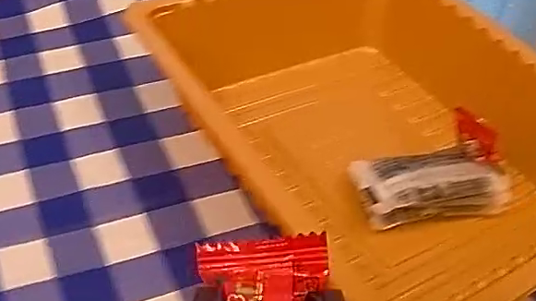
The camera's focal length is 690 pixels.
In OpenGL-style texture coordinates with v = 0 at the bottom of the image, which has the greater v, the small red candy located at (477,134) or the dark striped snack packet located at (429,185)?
The small red candy
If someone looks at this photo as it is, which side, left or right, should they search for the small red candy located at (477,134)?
Right
